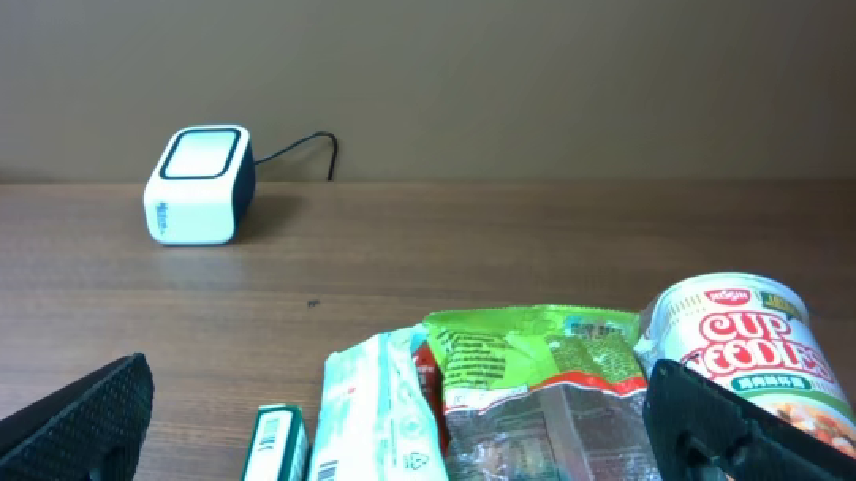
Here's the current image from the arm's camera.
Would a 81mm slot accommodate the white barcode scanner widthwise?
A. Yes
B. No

B

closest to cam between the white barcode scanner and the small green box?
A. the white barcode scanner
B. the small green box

B

